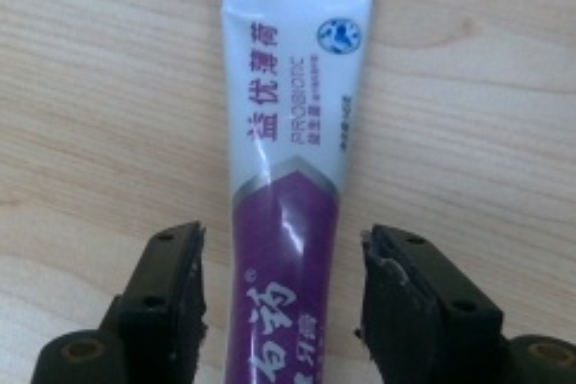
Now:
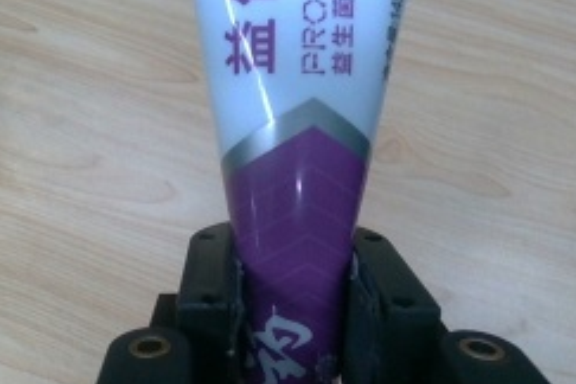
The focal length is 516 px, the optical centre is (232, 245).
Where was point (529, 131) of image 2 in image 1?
out of view
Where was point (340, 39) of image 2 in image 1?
moved
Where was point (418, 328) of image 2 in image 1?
on the gripper
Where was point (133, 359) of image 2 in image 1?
on the gripper
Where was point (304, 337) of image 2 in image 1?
moved
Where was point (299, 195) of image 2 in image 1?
moved
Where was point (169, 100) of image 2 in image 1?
out of view
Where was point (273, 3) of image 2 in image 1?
moved
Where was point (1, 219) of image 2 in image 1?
out of view
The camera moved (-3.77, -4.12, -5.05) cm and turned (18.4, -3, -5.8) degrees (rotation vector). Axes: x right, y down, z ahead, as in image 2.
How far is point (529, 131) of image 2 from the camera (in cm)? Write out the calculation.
Match in image 1: out of view, so can't triangulate
Depth: about 25.0 cm
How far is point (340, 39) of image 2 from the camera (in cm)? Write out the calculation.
Match in image 1: it moved, so can't triangulate
Depth: about 7.6 cm
